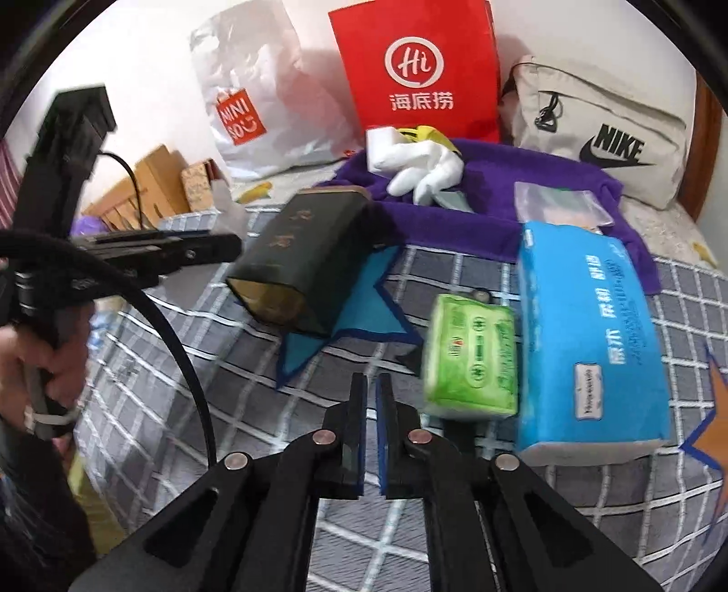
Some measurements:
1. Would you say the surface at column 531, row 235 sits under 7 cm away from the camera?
No
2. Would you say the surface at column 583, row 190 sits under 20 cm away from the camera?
No
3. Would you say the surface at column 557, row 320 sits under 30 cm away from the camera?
Yes
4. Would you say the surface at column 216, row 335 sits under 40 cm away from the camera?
Yes
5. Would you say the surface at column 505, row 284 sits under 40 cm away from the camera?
Yes
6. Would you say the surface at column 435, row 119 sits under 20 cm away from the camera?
No
